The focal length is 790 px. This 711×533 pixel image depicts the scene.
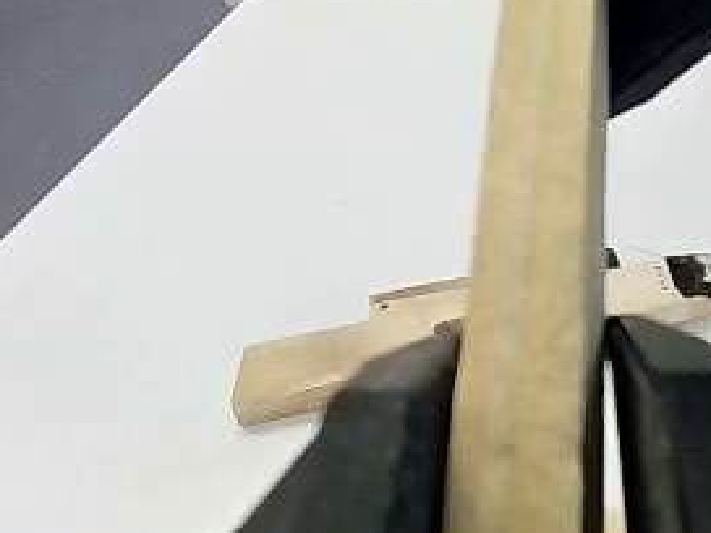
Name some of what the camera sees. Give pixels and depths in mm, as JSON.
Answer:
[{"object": "bar", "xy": [545, 121], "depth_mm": 93}]

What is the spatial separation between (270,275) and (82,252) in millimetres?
136

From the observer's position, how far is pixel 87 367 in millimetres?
458

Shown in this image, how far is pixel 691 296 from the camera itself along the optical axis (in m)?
0.368

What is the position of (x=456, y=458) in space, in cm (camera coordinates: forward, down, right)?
(7.3, 1.8, 0.9)

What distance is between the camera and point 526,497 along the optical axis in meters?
0.069

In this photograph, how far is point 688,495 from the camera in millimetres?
57

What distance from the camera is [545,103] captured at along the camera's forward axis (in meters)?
0.095

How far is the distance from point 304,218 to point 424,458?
0.469 metres

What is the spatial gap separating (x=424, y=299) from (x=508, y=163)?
32.1 cm

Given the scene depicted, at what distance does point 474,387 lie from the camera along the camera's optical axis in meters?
0.076

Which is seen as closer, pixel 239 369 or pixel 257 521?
pixel 257 521

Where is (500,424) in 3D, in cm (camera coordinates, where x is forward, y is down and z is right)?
(7.4, 1.5, 1.4)

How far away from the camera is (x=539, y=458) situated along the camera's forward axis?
0.071 metres

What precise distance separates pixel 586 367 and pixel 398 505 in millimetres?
28

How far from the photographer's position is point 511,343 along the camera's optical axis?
79 millimetres

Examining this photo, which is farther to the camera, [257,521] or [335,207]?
[335,207]

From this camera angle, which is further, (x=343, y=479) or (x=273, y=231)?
(x=273, y=231)
